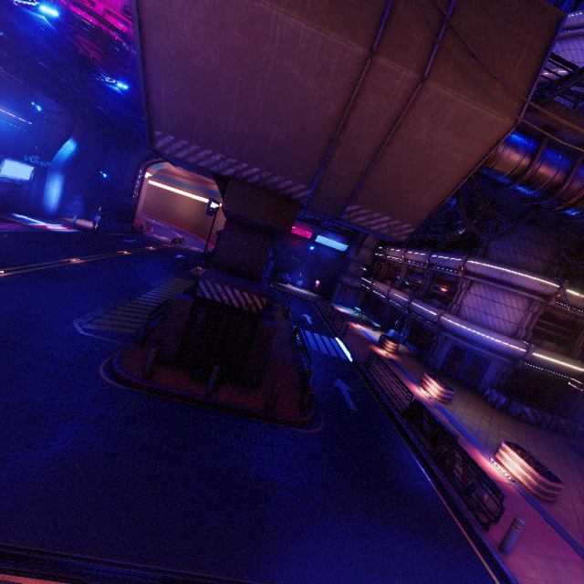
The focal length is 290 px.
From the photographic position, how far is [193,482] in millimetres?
7055

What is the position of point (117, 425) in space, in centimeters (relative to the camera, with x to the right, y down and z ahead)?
(-473, 362, 790)

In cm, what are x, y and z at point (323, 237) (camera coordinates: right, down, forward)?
(433, -746, 4012)

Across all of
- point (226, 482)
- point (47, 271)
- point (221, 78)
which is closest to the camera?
point (226, 482)

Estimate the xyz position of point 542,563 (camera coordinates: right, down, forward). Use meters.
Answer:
(6.90, 7.48, 8.05)

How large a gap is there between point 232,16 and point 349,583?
42.3 feet

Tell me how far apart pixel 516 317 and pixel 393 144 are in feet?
60.6

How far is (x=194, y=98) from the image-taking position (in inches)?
338

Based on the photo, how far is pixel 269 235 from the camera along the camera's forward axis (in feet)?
37.7

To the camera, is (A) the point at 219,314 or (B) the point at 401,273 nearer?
(A) the point at 219,314

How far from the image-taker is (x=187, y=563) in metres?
5.42

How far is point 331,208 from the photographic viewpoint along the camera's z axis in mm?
10930

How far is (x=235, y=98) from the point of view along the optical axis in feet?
27.5

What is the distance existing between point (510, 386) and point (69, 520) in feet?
86.5

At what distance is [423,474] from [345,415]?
3.40 m

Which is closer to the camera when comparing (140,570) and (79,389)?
(140,570)

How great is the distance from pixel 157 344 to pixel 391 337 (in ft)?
65.4

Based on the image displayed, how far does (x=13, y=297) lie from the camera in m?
12.5

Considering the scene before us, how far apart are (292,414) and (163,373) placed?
4.94 meters

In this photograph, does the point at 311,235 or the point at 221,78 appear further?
the point at 311,235

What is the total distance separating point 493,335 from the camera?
20297 mm

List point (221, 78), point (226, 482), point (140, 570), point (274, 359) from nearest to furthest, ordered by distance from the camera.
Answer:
point (140, 570)
point (226, 482)
point (221, 78)
point (274, 359)

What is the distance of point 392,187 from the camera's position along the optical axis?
32.2 feet
